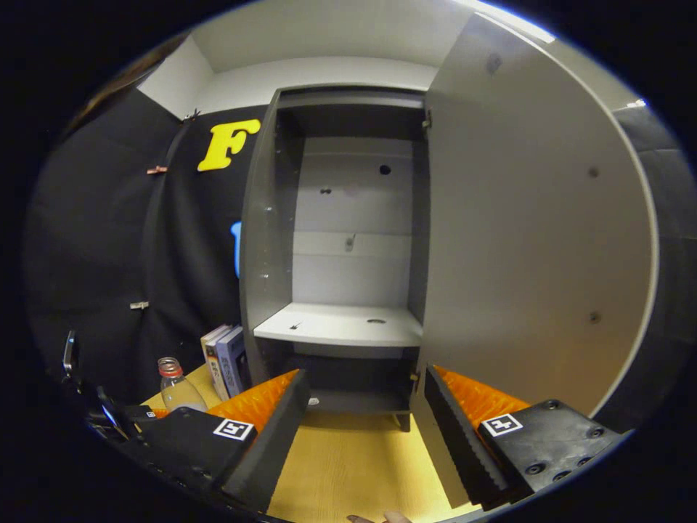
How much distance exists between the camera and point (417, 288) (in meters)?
0.540

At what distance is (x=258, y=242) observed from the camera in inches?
17.07

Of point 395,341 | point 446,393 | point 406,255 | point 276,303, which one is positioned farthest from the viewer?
point 406,255

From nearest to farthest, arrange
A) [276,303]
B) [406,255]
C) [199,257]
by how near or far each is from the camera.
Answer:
[276,303]
[406,255]
[199,257]

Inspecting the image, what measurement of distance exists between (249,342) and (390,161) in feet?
2.132

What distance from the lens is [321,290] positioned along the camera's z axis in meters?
0.638

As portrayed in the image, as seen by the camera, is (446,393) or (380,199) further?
(380,199)

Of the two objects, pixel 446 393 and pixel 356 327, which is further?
pixel 356 327

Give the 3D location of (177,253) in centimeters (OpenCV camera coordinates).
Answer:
(-79.1, -4.9, 86.7)

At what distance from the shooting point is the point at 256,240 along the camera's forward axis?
42.7 centimetres

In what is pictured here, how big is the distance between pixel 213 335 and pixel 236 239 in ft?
1.628

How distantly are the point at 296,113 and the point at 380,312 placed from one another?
0.605m

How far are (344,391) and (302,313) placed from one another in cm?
23.4

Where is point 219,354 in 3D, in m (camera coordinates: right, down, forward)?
(-0.336, 0.266, 0.489)

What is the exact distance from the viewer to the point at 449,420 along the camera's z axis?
8.0cm

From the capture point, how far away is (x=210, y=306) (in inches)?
34.99

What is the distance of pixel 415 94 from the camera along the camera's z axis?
411 millimetres

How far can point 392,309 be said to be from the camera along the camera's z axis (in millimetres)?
570

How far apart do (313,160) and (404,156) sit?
276 mm

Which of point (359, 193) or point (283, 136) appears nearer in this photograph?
point (283, 136)

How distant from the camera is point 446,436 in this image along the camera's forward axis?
0.249 ft

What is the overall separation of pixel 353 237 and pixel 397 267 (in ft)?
0.500

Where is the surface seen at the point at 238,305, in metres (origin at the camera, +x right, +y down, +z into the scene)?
(-0.472, 0.208, 0.902)
